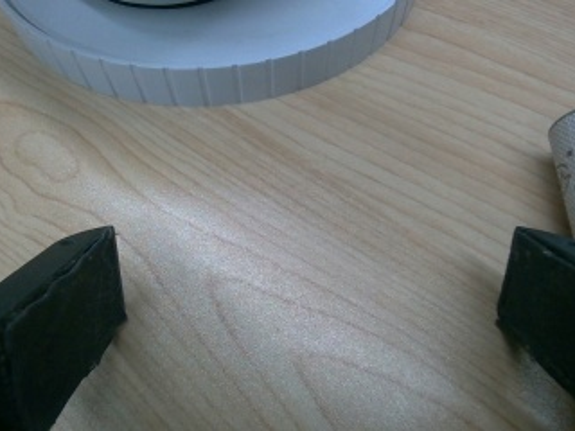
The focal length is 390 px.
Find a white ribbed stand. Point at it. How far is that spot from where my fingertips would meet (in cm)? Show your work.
Where the fingertips would meet: at (307, 237), depth ≈ 11.2 cm
White ribbed stand: at (225, 51), depth ≈ 11.8 cm
Ahead = object depth - fingertip depth = 11.8 - 11.2 = 0.6 cm
Right of the fingertips ≈ -2.4 cm
Down from the fingertips ≈ -5.6 cm
Distance = √(ahead² + right² + down²) = √(0.6² + (-2.4)² + (-5.6)²) = 6.1 cm
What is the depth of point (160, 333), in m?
0.09
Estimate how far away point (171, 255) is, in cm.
10.2
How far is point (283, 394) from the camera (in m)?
0.09
